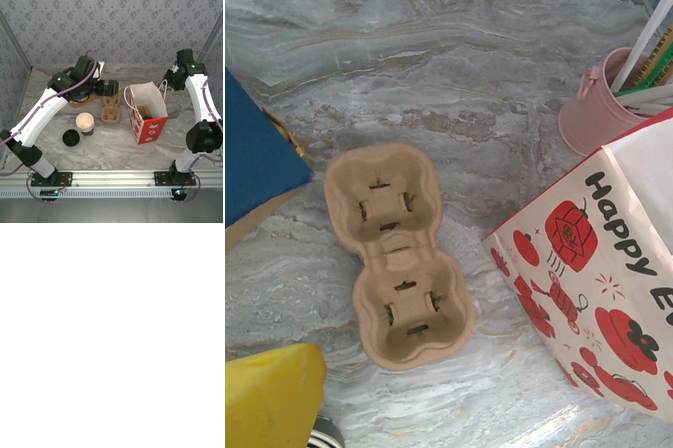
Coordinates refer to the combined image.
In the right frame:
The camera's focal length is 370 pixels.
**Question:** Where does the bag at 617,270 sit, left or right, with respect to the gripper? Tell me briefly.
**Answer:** Right, no doubt.

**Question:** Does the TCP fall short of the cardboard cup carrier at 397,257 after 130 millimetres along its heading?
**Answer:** yes

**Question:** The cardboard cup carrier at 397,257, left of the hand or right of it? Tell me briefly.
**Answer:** Left, no doubt.

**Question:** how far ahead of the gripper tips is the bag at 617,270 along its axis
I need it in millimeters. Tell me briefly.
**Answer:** Still 126 millimetres.

